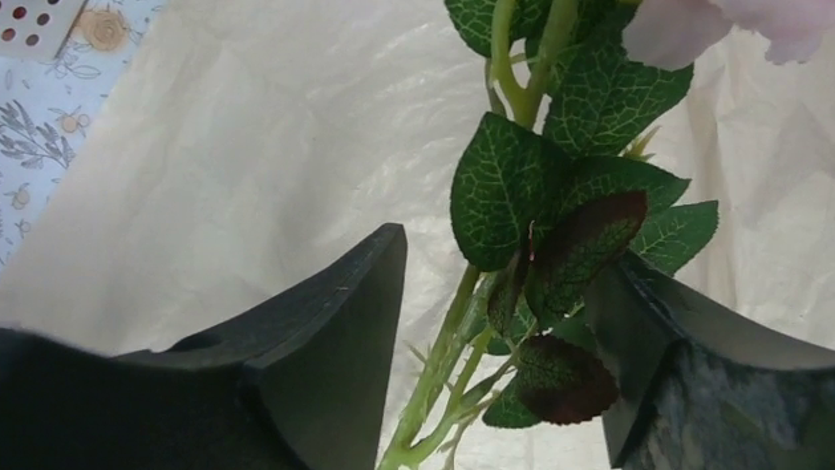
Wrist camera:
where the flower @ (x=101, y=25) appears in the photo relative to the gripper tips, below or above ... Above
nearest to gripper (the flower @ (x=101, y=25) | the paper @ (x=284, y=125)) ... The paper
